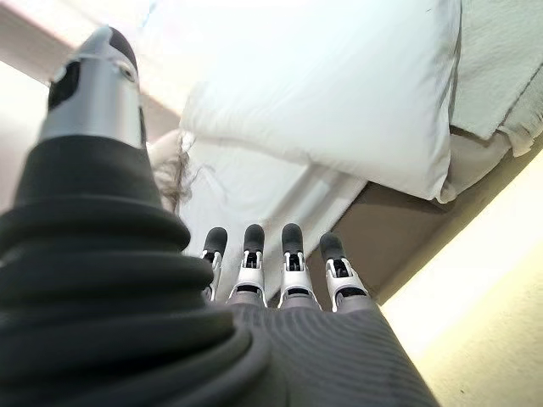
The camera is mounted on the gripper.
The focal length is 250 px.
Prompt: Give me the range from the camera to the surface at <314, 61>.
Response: About 0.550 meters from the camera.

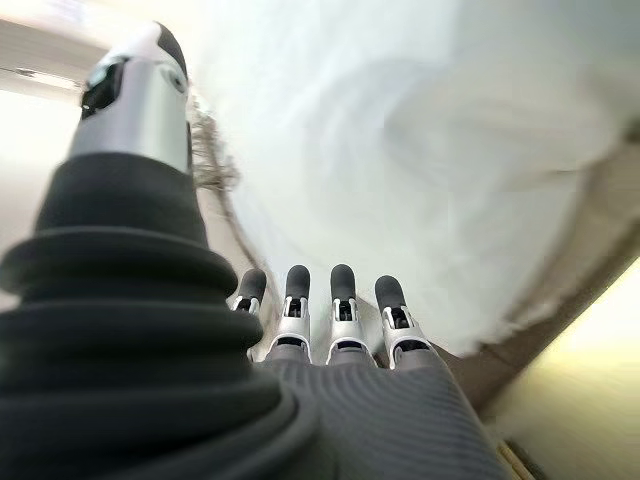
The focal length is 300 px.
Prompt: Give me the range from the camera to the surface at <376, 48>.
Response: About 0.262 meters from the camera.

